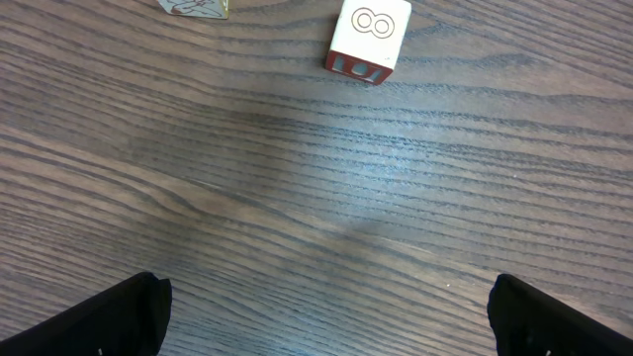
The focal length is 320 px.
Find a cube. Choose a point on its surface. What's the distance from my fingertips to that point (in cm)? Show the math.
Where the fingertips would meet: at (314, 292), depth ≈ 9.5 cm
Cube: at (372, 24), depth ≈ 14.2 cm
Ahead = object depth - fingertip depth = 14.2 - 9.5 = 4.7 cm
Right of the fingertips ≈ 2.5 cm
Down from the fingertips ≈ -10.2 cm
Straight-line distance = sqrt(ahead^2 + right^2 + down^2) = sqrt(4.7^2 + 2.5^2 + (-10.2)^2) = 11.5 cm
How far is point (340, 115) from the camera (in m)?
0.172
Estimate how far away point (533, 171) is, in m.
0.179
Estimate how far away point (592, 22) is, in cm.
17.8
